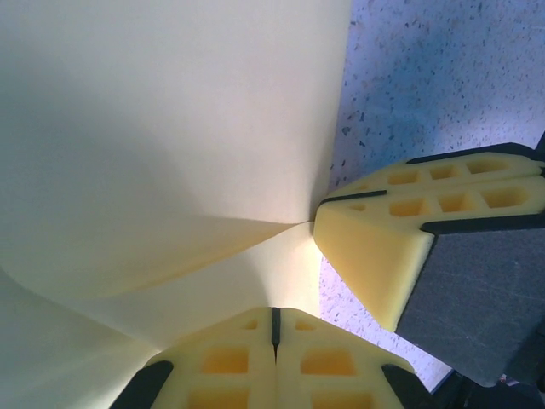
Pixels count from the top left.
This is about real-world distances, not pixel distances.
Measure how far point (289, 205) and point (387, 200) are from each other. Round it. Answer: Close to 3 centimetres.
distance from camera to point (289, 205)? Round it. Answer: About 11 centimetres.
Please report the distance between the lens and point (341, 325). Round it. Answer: Approximately 16 centimetres.
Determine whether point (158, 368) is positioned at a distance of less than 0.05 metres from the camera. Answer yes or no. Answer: No
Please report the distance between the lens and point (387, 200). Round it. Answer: Close to 10 centimetres.
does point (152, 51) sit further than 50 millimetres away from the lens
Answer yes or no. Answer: Yes
